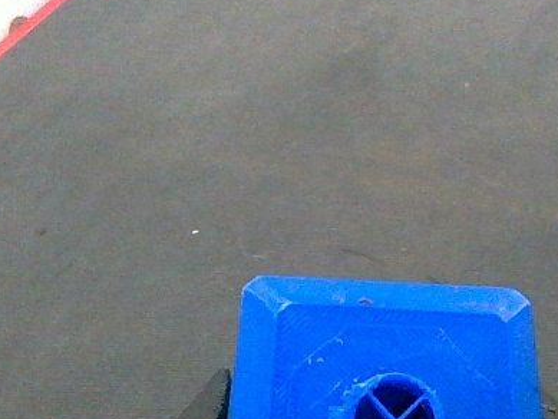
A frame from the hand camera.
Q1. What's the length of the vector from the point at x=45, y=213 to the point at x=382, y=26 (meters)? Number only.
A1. 0.435

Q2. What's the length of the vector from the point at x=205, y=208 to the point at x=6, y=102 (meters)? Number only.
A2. 0.415

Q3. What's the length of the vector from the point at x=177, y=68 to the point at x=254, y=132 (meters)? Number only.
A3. 0.217

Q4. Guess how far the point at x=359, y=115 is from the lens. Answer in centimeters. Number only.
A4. 55.7

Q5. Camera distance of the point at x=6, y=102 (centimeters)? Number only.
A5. 76.8

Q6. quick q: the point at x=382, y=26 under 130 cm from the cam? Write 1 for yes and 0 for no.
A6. 1

